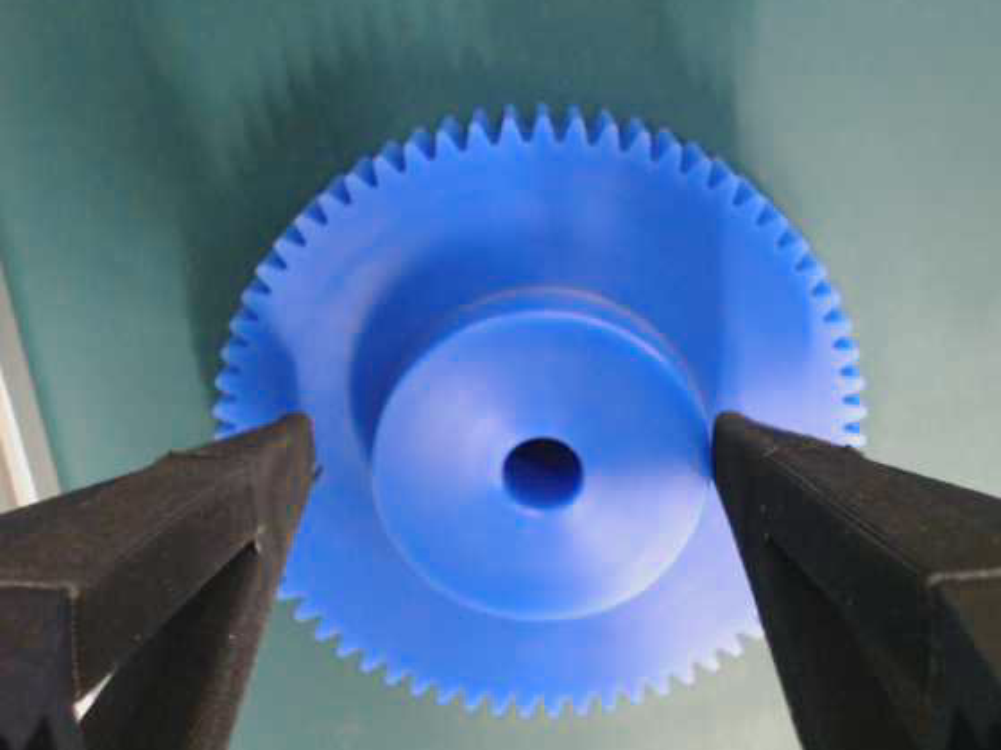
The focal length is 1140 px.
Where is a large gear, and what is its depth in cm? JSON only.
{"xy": [511, 319], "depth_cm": 16.0}
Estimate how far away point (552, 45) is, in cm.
17.3
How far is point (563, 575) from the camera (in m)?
0.173
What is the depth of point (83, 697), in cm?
10.0
